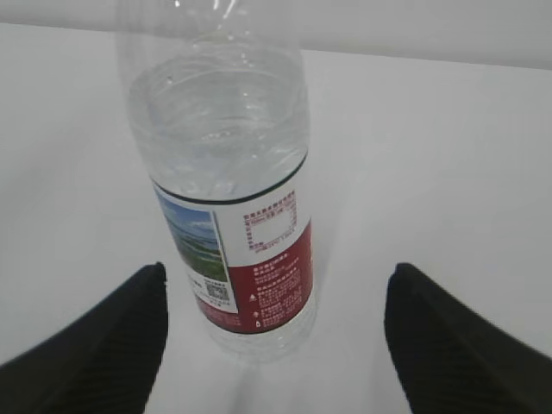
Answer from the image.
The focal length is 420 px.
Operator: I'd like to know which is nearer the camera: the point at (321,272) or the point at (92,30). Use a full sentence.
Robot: Weighing the point at (321,272) against the point at (92,30) for camera distance, the nearer is the point at (321,272).
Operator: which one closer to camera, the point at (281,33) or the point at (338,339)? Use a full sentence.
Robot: Between the point at (281,33) and the point at (338,339), the one that comes first in depth is the point at (338,339).
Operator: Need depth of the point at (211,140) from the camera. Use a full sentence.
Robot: In camera coordinates, the point at (211,140) has a depth of 135 mm.
